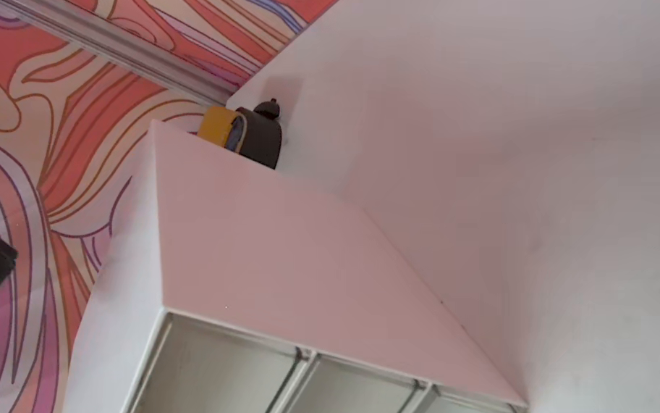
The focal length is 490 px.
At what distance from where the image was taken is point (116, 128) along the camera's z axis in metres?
0.649

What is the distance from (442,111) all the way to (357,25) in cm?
16.6

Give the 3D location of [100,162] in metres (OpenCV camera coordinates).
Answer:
(-0.313, -0.054, 0.633)

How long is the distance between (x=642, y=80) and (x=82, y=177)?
0.610 m

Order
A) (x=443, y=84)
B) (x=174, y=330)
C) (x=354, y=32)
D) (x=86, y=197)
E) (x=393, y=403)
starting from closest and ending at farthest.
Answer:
1. (x=174, y=330)
2. (x=393, y=403)
3. (x=443, y=84)
4. (x=354, y=32)
5. (x=86, y=197)

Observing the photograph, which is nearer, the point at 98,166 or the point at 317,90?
the point at 317,90

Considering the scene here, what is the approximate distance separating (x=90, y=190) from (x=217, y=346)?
56.9cm

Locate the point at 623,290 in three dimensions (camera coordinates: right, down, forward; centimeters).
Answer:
(10.0, 2.9, 18.0)

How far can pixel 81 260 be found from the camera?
608 mm

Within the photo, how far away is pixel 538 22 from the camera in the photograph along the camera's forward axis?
0.863 feet

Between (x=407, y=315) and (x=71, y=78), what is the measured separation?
59.5cm

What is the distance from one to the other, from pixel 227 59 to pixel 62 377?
0.453 metres

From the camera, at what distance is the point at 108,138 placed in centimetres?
64.2

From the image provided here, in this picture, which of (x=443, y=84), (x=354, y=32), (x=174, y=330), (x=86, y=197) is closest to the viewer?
(x=174, y=330)

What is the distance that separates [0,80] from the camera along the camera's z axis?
579mm

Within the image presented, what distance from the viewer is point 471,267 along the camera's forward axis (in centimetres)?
23.9

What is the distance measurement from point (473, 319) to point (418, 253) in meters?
0.055

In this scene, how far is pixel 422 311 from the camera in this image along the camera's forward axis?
22.0 cm

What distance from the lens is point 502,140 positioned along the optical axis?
0.252m

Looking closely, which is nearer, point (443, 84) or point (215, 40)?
point (443, 84)

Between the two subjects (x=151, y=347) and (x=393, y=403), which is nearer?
(x=151, y=347)

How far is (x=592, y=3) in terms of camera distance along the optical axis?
0.789 ft

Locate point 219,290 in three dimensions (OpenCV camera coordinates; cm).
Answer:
(-3.5, 2.5, 14.8)
